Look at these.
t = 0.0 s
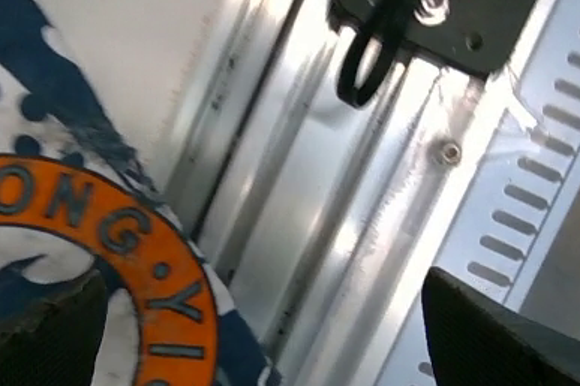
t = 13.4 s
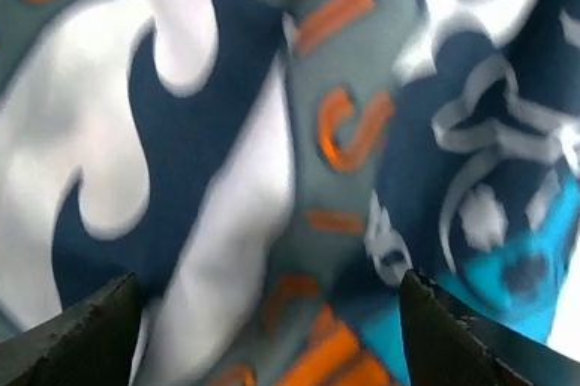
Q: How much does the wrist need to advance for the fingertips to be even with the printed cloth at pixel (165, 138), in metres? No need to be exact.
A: 0.02 m
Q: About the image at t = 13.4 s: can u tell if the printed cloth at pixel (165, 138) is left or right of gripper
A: left
